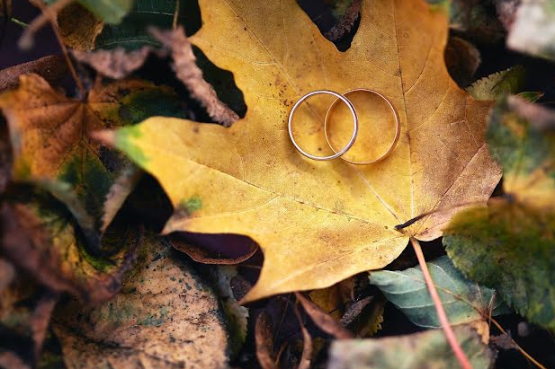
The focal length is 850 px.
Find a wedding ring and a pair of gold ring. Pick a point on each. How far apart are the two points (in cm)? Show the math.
Wedding ring: pixel (352, 141), depth ≈ 23.4 cm
Pair of gold ring: pixel (353, 128), depth ≈ 24.0 cm
Offset across the image ≈ 0.4 cm
Depth offset = 24.0 − 23.4 = 0.6 cm
Straight-line distance = √(offset across the image² + depth offset²) = √(0.4² + 0.6²) = 0.7 cm
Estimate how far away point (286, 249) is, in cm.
22.9
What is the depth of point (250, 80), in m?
0.23
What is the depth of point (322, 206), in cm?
23.6
